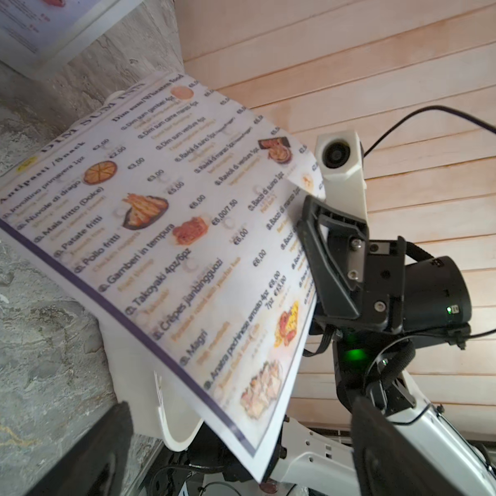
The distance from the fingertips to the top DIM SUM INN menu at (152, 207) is 8.4 centimetres.
